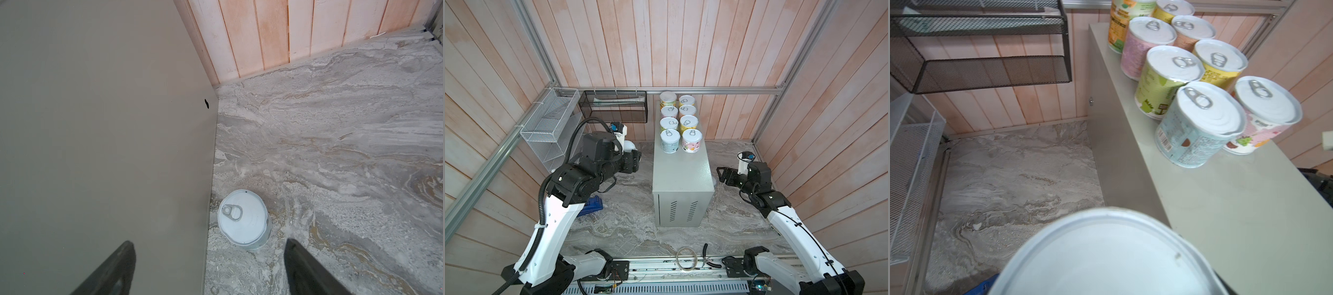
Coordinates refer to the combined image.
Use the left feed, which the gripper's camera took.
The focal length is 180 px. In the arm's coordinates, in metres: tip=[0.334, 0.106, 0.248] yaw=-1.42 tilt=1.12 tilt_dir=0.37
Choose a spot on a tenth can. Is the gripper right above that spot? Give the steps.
Tenth can: at (242, 220)
Where the gripper would land: (268, 270)
Offset right in the picture: about -0.017 m
Offset up in the picture: about 0.056 m
Picture right, in the arm's axes = (cos(yaw), sin(yaw)) = (cos(-1.42), sin(-1.42)) = (0.150, -0.989)
Picture up, in the arm's axes = (-sin(yaw), cos(yaw)) = (0.989, 0.150)
Move = offset right * picture right + offset up * picture up = -0.017 * (0.150, -0.989) + 0.056 * (0.989, 0.150) = (0.053, 0.025) m
Target = tip + move = (0.334, 0.106) + (0.053, 0.025) = (0.387, 0.131) m
Length of the move = sqrt(0.053^2 + 0.025^2) = 0.059 m
Lined up (within 0.02 m)? 0.059 >= 0.02, so no
